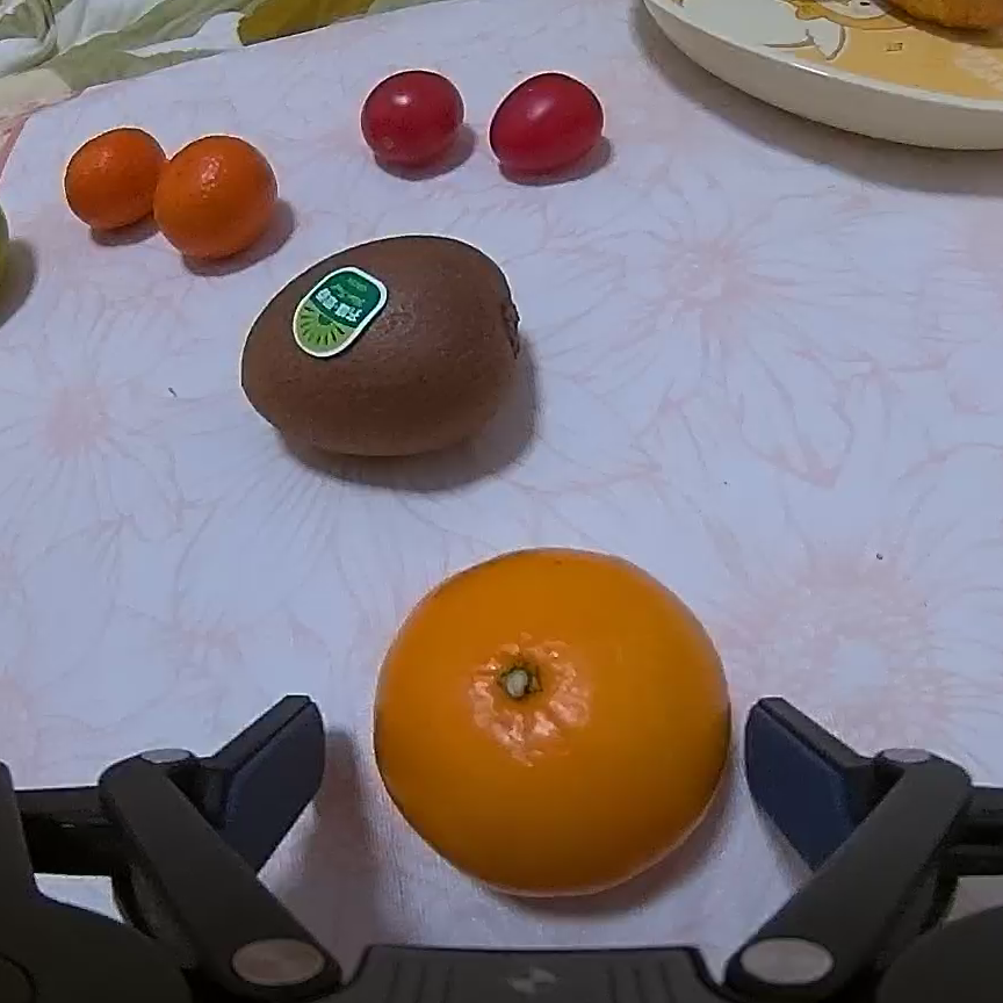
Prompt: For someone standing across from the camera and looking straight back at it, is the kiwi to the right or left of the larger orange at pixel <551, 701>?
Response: right

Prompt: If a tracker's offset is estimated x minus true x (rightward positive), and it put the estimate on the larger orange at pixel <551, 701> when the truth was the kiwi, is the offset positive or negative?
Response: positive

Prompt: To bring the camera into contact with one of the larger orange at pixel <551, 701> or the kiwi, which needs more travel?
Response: the kiwi

